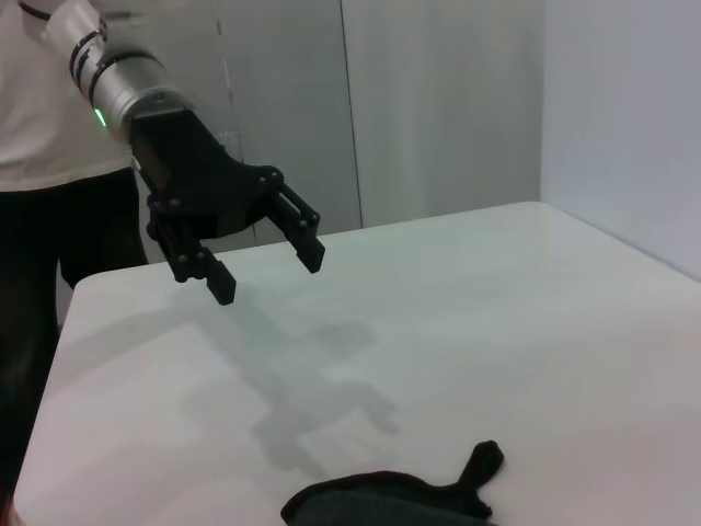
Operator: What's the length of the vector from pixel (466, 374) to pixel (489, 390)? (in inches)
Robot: approx 1.1 inches
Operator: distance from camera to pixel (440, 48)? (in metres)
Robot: Estimated at 1.288 metres.
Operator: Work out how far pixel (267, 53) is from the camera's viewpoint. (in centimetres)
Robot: 175.9 centimetres from the camera.
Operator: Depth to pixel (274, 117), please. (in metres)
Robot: It's roughly 1.838 metres from the lens.
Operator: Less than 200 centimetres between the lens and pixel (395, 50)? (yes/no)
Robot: Yes.
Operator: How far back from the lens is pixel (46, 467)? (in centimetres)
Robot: Pixel (46, 467) sits about 45.5 centimetres away.
